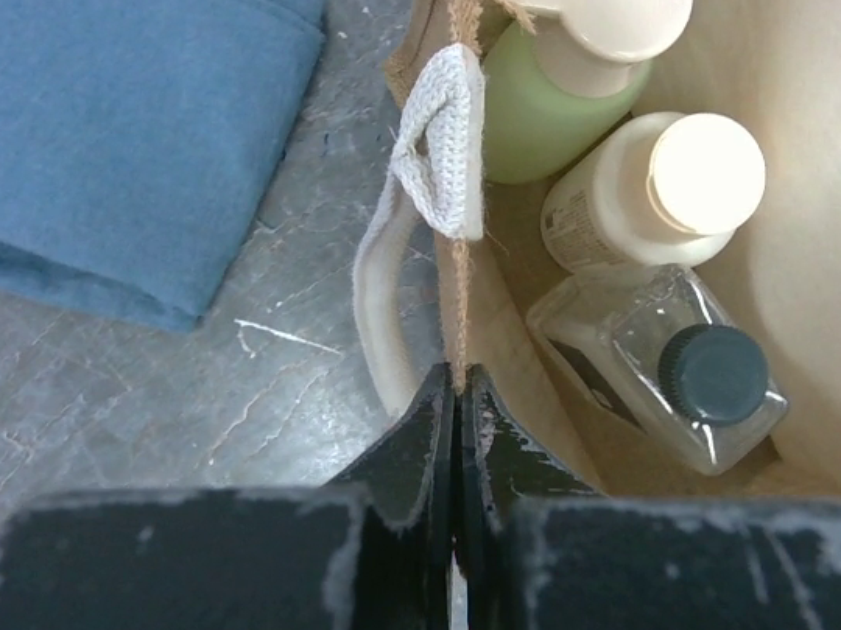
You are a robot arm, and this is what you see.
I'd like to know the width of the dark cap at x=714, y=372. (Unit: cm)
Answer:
3.6 cm.
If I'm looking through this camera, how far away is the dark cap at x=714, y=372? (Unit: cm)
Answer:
20.1 cm.
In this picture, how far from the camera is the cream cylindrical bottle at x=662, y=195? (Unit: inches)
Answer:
8.7 in.
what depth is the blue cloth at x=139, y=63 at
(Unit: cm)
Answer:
33.6 cm.
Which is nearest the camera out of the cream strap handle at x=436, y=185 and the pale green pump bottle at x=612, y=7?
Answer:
The cream strap handle.
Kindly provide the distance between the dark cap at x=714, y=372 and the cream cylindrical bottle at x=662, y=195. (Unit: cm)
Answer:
6.6 cm.
